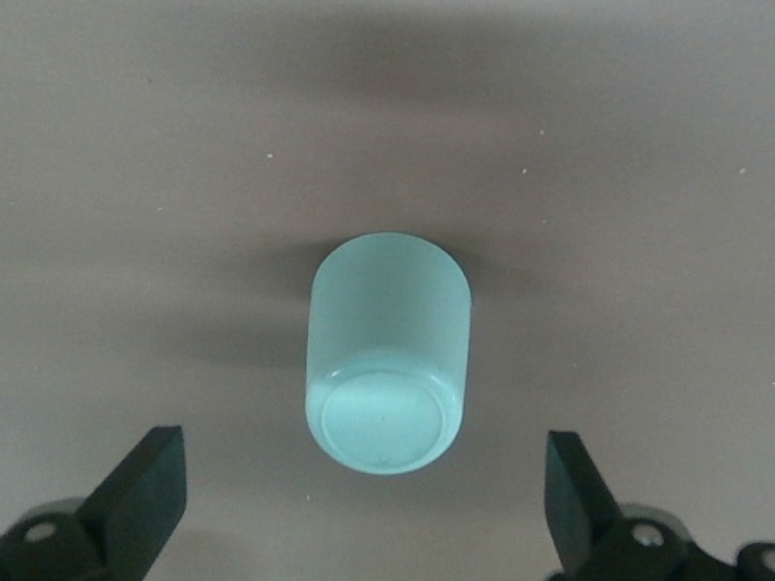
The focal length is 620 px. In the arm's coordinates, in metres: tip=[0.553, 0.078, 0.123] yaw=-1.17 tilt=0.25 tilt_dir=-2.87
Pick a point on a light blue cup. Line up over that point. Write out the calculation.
Light blue cup: at (393, 299)
Going straight down, the gripper lands at: (386, 320)
Error right in the image ≈ 0.002 m
Error up in the image ≈ 0.000 m
Image right, in the arm's axes = (cos(yaw), sin(yaw)) = (cos(-1.17), sin(-1.17)) = (0.390, -0.921)
Image up, in the arm's axes = (-sin(yaw), cos(yaw)) = (0.921, 0.390)
Move = error right · image right + error up · image up = 0.002 · (0.390, -0.921) + 0.000 · (0.921, 0.390) = (0.001, -0.002) m
Goal = tip + move = (0.553, 0.078) + (0.001, -0.002) = (0.554, 0.076) m
Length of the move = √(0.001² + (-0.002)²) = 0.002 m
Lined up to begin with (within 0.02 m)? 0.002 < 0.02, so yes
